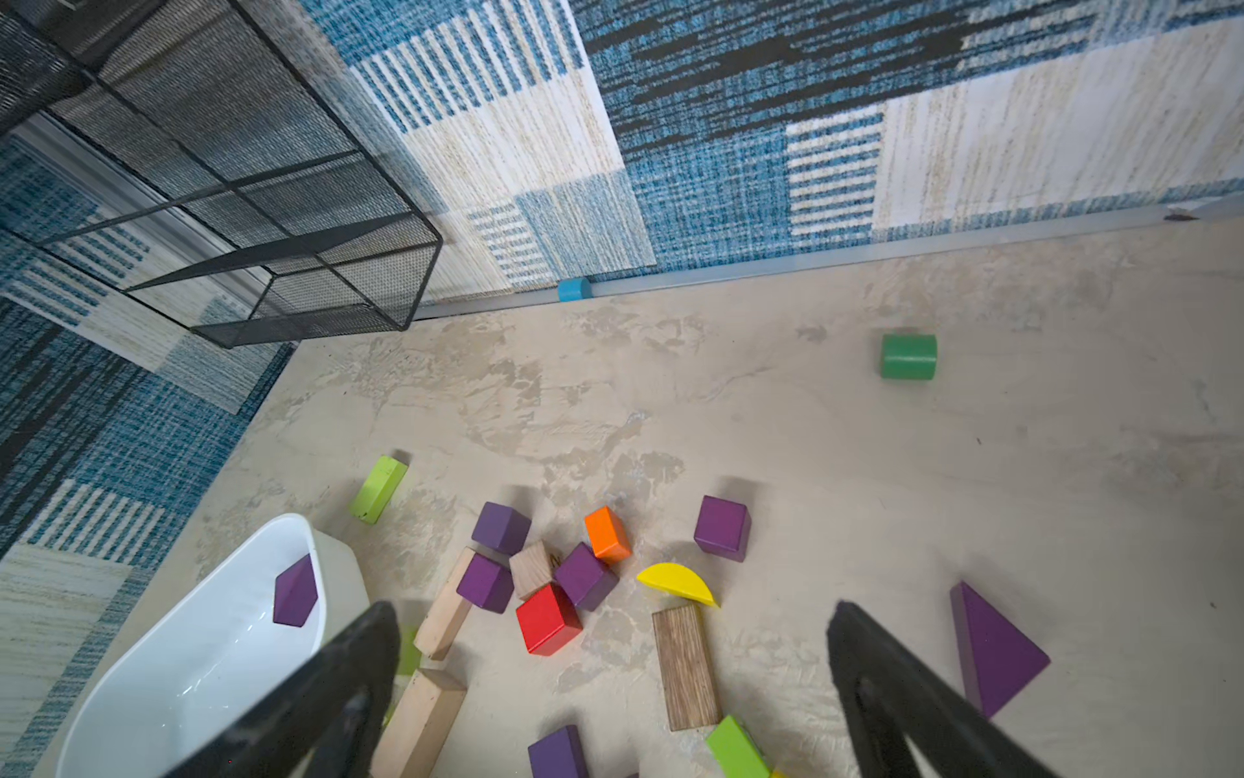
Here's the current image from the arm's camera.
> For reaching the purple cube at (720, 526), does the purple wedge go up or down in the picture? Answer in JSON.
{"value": "up"}
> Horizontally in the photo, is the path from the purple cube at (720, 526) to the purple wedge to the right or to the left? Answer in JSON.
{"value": "right"}
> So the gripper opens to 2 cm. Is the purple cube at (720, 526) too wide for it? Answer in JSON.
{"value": true}
